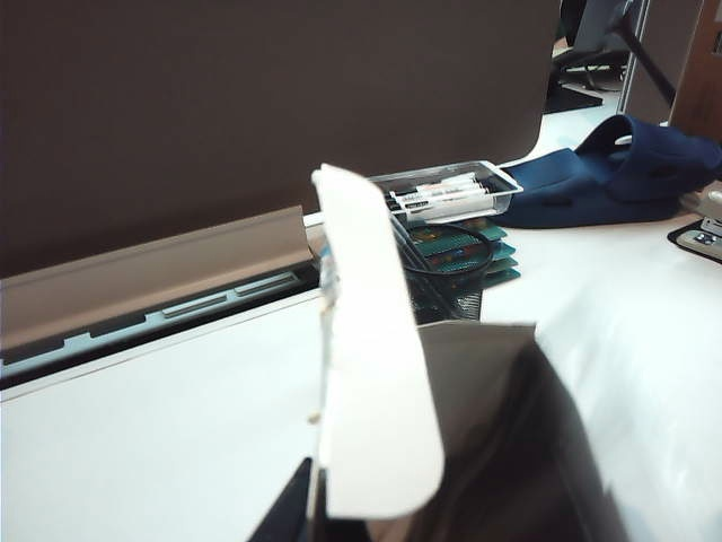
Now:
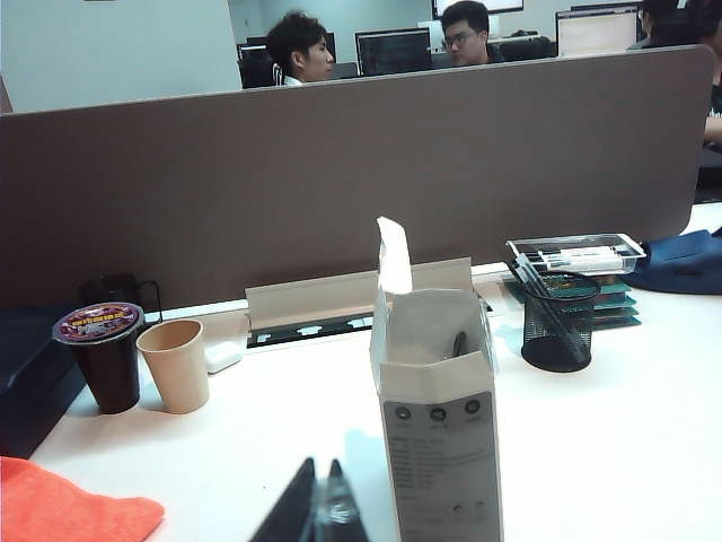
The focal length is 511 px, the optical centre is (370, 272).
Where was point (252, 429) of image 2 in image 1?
out of view
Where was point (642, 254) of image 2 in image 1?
[518, 188]
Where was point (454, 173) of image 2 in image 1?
[264, 84]
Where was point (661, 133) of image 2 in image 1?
[515, 28]
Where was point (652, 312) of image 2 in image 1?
[528, 258]
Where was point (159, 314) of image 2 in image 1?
out of view
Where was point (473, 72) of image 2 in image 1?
out of view
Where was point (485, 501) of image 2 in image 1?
out of view
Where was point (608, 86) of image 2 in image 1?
out of view
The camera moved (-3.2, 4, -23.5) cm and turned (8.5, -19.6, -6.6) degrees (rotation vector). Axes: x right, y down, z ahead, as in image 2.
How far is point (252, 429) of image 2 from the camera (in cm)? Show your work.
Same point in image 1: out of view, so can't triangulate
Depth ≈ 57.1 cm
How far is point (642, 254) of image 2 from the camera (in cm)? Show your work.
Same point in image 1: (518, 188)
Lens distortion: small
With the camera's turn undone = (518, 188) rotated by (-8.5, 19.6, 6.6) degrees = (741, 289)
Shift in x = 741 - 642 = 99 px
Pixels from centre = 741 - 370 = 371 px
Depth = (focal length · move right - pixels from centre · move ahead) / shift = (511 · (-3.2) - 371 · (-23.5)) / 99 = (-1635.2 - (-8718.5)) / 99 = 7083.3 / 99 = 71.5 cm
